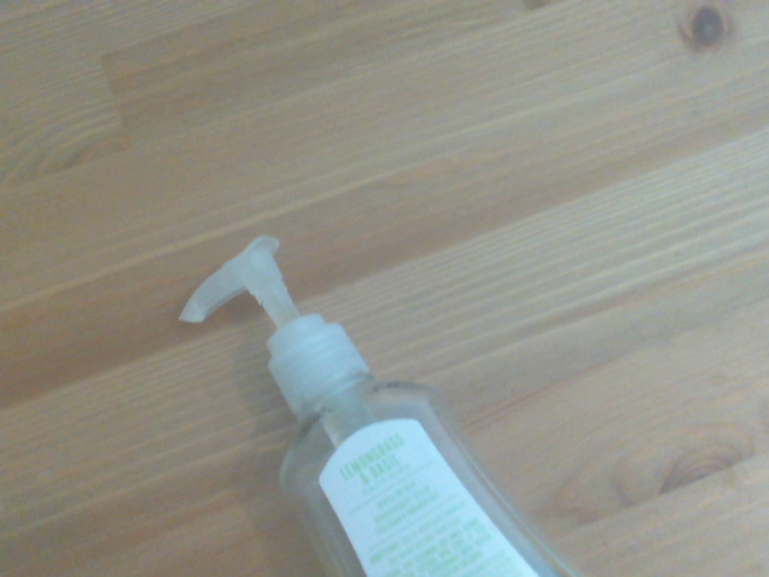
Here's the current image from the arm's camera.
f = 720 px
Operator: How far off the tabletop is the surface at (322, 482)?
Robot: Its height is 3.3 centimetres.
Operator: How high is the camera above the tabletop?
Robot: It's 24.5 centimetres up.
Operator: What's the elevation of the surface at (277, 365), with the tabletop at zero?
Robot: It's 2.5 centimetres up.
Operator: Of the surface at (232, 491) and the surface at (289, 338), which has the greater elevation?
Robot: It's the surface at (289, 338).
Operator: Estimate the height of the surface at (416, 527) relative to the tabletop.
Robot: Its height is 3.9 centimetres.
